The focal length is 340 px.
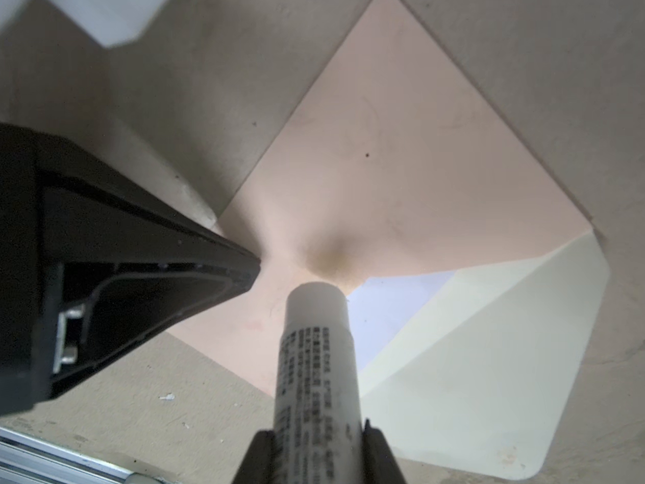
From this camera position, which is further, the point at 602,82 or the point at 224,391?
the point at 224,391

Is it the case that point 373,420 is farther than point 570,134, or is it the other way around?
point 373,420

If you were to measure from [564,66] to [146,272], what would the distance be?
14.3 centimetres

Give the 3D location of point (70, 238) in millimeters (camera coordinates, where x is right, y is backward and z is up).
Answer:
(-59, -80, 1)

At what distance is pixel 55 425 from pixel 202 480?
0.320 feet

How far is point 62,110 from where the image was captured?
0.127 metres

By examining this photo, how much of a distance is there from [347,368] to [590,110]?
0.374 ft

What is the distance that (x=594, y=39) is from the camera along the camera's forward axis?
0.364 ft

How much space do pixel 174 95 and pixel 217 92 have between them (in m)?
0.016

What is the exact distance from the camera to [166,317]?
12.4 centimetres

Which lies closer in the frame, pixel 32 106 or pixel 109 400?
pixel 32 106

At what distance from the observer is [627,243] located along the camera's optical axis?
13.9cm

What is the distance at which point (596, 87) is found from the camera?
0.116 metres

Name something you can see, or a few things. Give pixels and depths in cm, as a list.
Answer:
- envelope (389, 158): 12.8 cm
- glue stick (318, 338): 10.1 cm

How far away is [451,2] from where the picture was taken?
10.9 centimetres

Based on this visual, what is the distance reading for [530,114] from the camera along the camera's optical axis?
0.121 metres

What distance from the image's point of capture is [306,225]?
0.460ft

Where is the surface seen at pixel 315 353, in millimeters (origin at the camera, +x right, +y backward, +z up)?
(-2, -97, -30)
